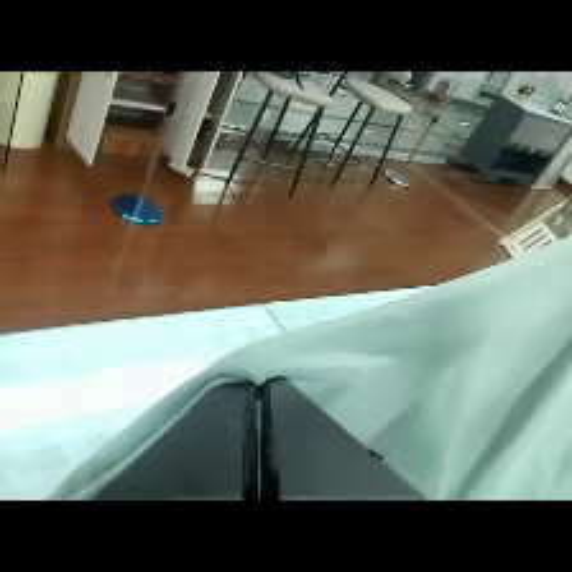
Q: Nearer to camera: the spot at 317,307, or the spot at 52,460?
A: the spot at 52,460
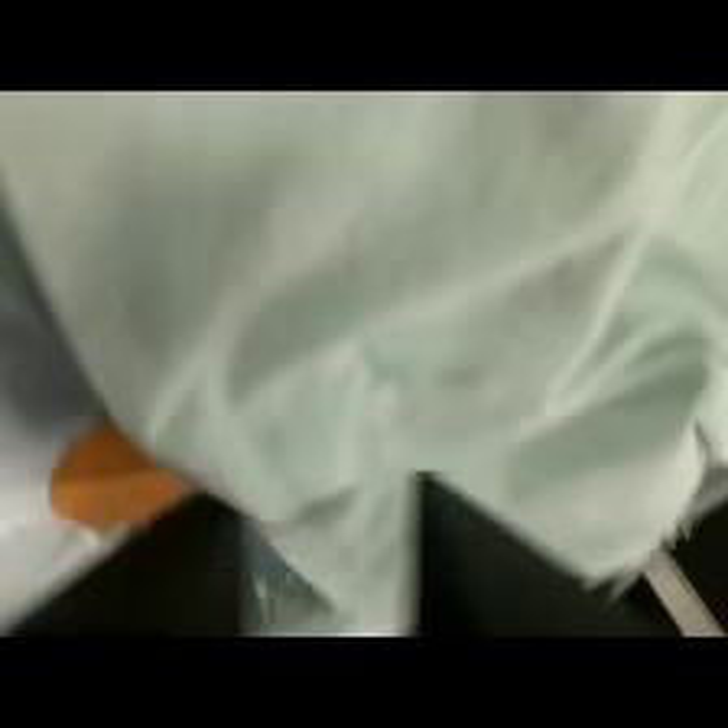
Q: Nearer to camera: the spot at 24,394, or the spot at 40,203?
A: the spot at 40,203
